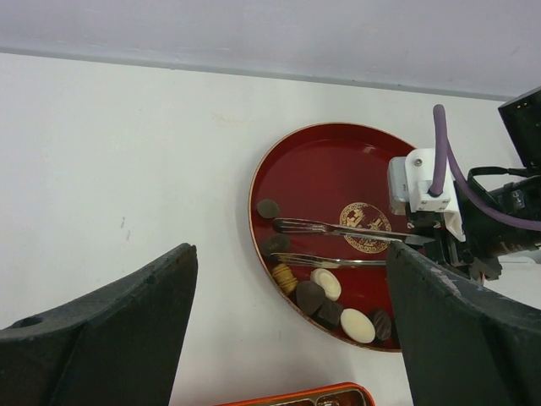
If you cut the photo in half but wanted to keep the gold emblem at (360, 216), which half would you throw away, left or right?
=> Left
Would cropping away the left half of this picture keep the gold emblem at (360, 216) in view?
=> Yes
